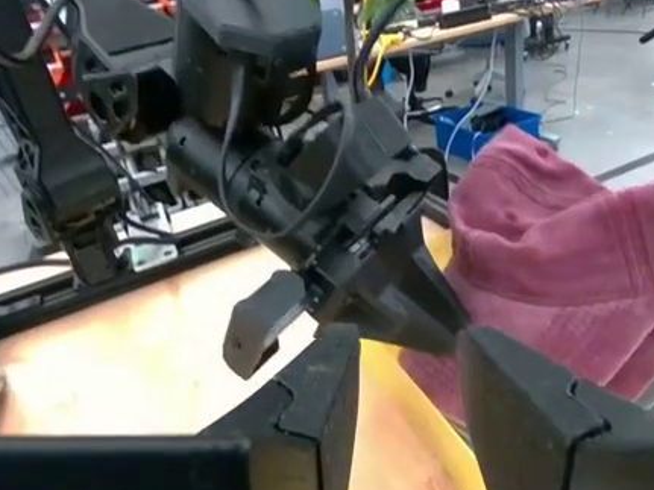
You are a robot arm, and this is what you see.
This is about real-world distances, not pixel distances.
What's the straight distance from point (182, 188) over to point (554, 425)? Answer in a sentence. I get 27.7 cm.
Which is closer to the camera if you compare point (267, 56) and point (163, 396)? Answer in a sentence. Point (267, 56) sits closer.
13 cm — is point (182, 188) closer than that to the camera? No
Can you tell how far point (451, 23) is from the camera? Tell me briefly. Close to 246.6 cm.
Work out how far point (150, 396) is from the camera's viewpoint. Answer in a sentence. The depth is 41.4 cm.
